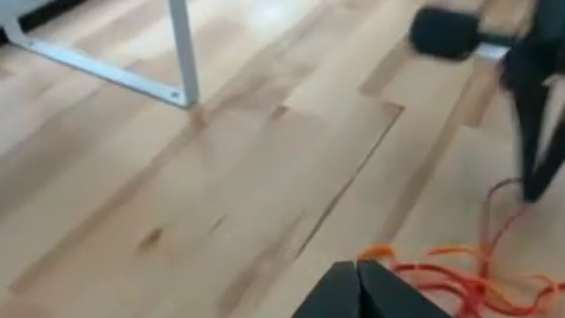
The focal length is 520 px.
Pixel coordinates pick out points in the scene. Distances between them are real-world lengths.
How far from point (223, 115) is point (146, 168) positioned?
0.08 metres

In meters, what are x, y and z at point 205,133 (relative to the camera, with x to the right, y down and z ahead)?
(-0.056, -0.019, 0.395)

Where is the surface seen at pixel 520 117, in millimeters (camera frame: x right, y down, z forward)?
(142, -25, 306)

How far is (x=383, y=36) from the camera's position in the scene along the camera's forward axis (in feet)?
1.62

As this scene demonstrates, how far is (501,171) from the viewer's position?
35.2cm

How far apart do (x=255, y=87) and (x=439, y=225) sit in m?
0.20

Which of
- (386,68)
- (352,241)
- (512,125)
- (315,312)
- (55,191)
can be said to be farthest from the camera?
(386,68)

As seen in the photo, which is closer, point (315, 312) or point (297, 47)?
point (315, 312)

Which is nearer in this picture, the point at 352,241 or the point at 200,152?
the point at 352,241

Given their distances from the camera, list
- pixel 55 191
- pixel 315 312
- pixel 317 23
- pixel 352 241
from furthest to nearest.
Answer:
pixel 317 23 → pixel 55 191 → pixel 352 241 → pixel 315 312

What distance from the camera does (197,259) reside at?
0.31m

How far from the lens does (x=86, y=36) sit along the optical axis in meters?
0.51

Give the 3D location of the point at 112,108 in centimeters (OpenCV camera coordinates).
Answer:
(-13.4, -3.9, 42.3)

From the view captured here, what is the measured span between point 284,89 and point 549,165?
0.21 m

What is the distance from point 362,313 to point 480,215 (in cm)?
26.7

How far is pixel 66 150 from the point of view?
1.268 feet

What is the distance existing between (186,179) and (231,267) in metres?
0.08

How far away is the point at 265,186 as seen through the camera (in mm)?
351

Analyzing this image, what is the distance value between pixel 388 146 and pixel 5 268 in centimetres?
25.8

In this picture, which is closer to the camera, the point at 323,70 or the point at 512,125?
the point at 512,125

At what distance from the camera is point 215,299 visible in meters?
0.29

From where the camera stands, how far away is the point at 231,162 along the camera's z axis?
0.37 m

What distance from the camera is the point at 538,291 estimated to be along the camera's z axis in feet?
0.92
